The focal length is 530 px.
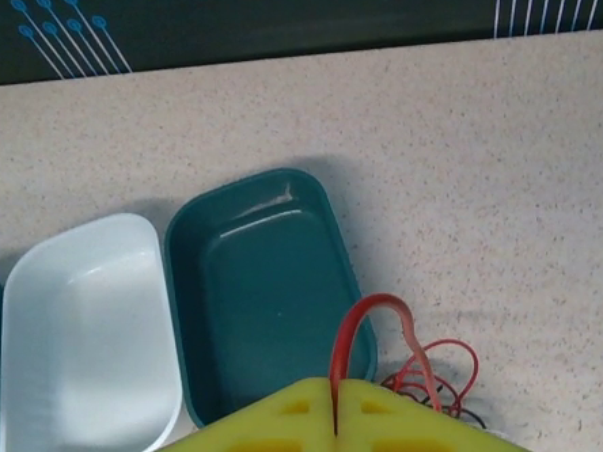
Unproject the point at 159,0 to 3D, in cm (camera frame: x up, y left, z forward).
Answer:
(27.7, 17.4, 65.3)

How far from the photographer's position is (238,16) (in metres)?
0.662

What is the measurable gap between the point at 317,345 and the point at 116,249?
0.247m

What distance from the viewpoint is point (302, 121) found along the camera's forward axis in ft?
2.112

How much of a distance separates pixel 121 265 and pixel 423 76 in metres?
0.414

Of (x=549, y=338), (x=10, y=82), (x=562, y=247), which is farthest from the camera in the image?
(x=10, y=82)

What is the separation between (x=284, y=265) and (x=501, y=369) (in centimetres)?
23.0

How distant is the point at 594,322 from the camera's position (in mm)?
455

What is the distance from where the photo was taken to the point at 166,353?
0.533 metres

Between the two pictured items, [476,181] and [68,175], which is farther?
[68,175]

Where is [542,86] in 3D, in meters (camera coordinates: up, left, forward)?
(0.160, -0.276, 0.589)

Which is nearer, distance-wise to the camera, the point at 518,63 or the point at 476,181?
the point at 476,181

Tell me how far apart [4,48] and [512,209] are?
70.3cm

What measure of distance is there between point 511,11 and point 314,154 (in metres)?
0.291

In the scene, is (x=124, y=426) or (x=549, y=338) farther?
(x=124, y=426)

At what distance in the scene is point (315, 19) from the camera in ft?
2.143

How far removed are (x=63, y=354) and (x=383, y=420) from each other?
21.89 inches

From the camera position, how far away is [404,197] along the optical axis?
0.560 metres

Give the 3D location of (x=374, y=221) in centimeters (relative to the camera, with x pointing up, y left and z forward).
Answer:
(0.4, -7.6, 55.4)

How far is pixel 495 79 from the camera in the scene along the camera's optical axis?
1.995 feet

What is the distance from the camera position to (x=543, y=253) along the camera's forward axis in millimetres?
495

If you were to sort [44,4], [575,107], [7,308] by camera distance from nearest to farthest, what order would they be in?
[7,308]
[575,107]
[44,4]

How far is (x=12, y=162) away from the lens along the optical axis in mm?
723
